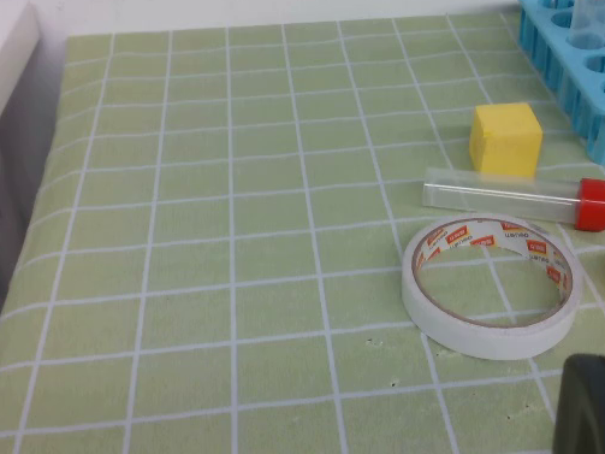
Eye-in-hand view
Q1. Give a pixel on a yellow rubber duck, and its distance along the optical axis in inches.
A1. Can't see any yellow rubber duck.

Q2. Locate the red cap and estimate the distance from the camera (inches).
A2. (595, 205), 16.3 inches

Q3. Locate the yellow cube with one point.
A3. (503, 140)

